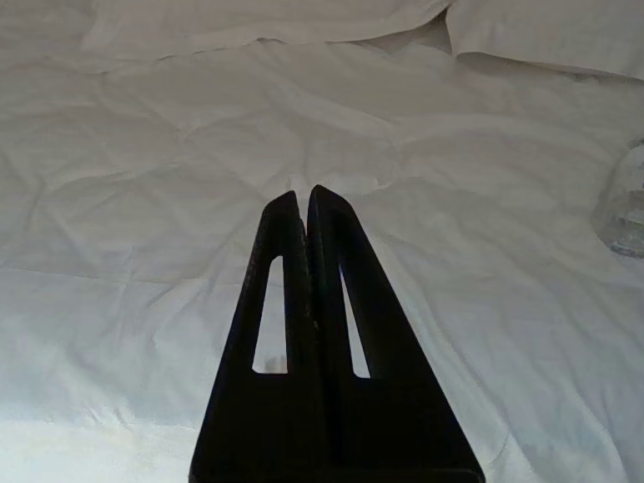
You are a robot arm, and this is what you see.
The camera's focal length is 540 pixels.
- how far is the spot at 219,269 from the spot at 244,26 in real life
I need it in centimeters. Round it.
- 53 centimeters
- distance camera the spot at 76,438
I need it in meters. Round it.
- 0.47 meters
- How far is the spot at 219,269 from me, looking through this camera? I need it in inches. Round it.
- 22 inches
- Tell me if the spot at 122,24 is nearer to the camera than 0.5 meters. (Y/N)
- N
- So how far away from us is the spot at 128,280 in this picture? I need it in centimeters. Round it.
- 55 centimeters
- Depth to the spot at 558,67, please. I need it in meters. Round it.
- 0.87 meters
